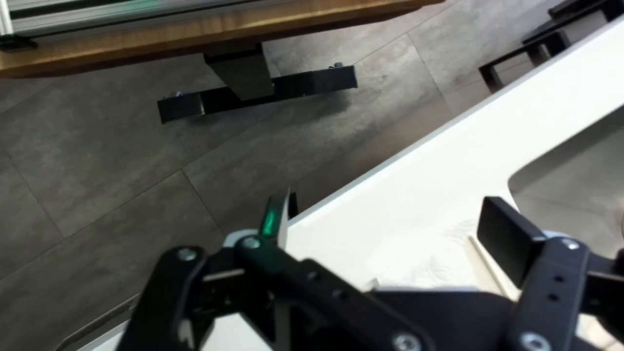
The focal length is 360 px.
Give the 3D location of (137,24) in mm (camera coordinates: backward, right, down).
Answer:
(-414, -206, -177)

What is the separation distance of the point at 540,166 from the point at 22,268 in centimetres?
152.6

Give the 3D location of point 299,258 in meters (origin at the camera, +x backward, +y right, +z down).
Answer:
(-0.407, -0.017, 0.092)

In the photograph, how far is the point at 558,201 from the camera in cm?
42.7

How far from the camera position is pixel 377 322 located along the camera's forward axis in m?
0.073

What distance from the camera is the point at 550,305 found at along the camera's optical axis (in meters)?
0.081

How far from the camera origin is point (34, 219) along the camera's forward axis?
47.78 inches

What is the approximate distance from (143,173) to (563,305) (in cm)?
130.8

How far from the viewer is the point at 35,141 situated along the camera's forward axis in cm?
120.5

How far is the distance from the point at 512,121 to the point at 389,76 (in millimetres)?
890

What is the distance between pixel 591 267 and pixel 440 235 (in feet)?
1.042

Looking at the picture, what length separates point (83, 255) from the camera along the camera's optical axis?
48.15 inches

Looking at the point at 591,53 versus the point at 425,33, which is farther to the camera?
the point at 425,33

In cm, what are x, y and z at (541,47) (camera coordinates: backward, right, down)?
(-65.9, 41.8, -24.0)

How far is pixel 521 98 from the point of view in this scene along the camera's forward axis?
16.24 inches

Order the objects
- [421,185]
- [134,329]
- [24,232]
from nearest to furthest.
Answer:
[134,329] < [421,185] < [24,232]

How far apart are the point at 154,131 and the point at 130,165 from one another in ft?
0.461

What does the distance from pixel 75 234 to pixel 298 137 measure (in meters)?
0.829

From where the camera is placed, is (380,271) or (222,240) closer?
(380,271)

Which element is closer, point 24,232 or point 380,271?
point 380,271

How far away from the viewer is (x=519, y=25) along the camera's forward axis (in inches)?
50.75

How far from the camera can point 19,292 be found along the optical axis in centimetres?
121.9

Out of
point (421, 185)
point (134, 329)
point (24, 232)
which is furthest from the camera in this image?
point (24, 232)
